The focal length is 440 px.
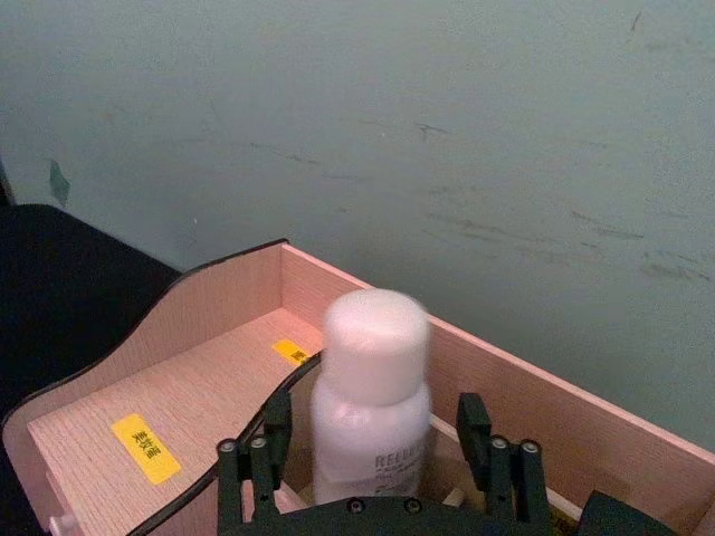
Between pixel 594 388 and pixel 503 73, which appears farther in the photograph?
pixel 594 388

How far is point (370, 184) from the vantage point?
34.3 cm

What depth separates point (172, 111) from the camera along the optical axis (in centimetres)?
45.5

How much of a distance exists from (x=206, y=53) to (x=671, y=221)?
0.386 m

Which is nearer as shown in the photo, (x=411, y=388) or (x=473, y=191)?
(x=411, y=388)

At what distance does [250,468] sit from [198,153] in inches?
15.41

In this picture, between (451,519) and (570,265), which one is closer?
(451,519)

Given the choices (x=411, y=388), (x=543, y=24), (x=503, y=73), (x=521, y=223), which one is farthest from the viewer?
(x=521, y=223)

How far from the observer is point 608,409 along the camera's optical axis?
0.189 m

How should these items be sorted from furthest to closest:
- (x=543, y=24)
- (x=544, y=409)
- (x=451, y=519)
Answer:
(x=543, y=24) → (x=544, y=409) → (x=451, y=519)

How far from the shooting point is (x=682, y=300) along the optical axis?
0.810 ft

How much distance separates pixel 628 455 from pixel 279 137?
1.080 feet

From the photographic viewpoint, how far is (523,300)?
11.93 inches

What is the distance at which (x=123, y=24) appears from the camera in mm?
452

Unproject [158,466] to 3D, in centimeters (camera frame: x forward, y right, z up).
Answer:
(21.1, -9.5, -9.6)

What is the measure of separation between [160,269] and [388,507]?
52.0 centimetres

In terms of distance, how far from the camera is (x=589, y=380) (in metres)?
0.296

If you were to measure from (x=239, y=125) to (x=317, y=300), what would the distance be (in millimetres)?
199

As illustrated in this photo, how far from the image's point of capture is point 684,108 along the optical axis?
0.217m

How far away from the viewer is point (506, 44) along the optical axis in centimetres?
25.2

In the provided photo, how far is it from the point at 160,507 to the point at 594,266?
26.7 cm

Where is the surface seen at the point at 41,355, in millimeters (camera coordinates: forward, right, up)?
(401, -288, -81)

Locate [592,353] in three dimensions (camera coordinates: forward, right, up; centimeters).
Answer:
(28.8, 15.7, -5.6)
